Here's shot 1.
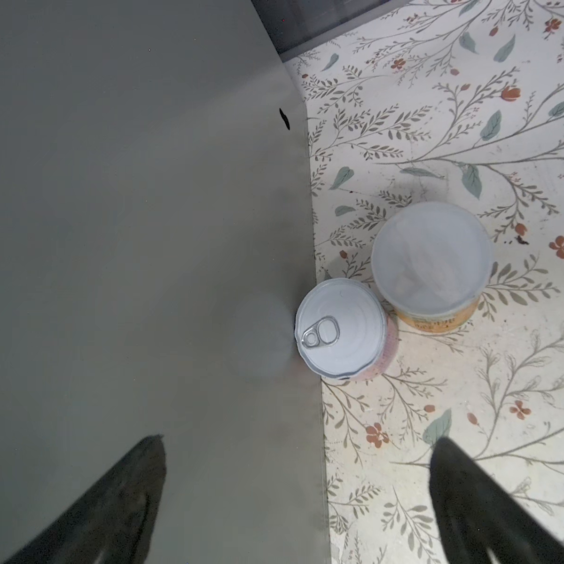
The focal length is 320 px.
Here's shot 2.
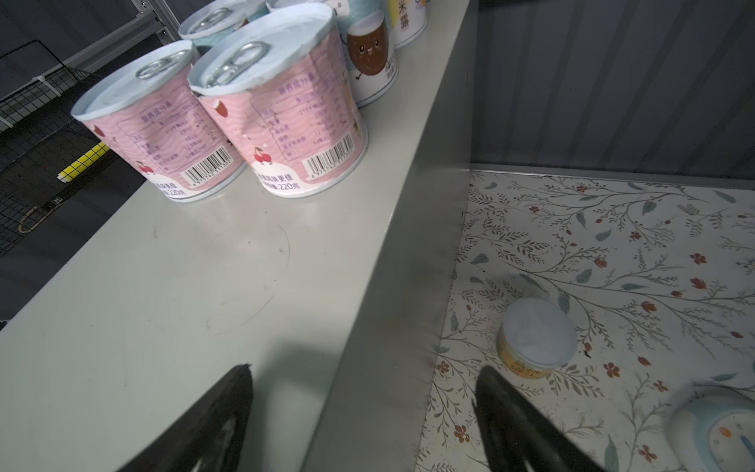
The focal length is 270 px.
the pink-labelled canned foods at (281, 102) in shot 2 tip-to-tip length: 9.4 cm.
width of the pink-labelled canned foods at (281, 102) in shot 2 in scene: 6.4 cm.
